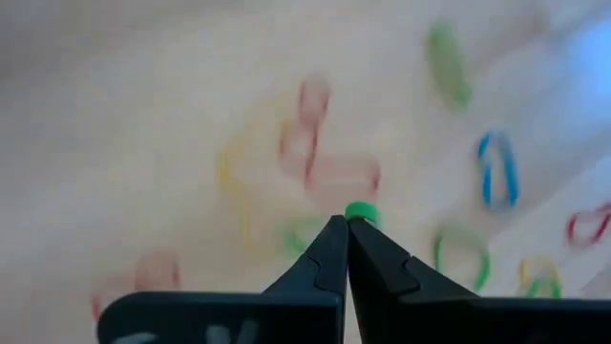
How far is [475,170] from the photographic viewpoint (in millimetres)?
289

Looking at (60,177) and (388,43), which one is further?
(388,43)

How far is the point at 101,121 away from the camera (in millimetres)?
221

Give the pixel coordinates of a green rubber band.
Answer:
(361, 212)

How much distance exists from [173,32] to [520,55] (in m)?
0.332

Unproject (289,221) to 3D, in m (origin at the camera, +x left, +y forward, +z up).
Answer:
(0.015, 0.245, -0.036)

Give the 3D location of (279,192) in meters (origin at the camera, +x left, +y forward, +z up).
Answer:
(0.023, 0.245, -0.013)

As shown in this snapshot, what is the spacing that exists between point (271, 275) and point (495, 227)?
0.693 ft

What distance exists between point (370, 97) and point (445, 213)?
0.123 metres

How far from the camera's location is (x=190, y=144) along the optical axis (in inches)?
9.17

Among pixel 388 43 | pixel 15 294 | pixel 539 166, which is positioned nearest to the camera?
pixel 15 294

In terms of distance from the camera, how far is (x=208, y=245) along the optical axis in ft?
0.751

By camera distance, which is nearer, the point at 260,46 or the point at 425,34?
the point at 260,46

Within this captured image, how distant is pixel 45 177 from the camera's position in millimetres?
209

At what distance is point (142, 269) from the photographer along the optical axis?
0.217 meters

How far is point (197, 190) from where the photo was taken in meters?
0.231

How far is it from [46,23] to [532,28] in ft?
1.434

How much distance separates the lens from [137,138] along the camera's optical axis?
22.5cm
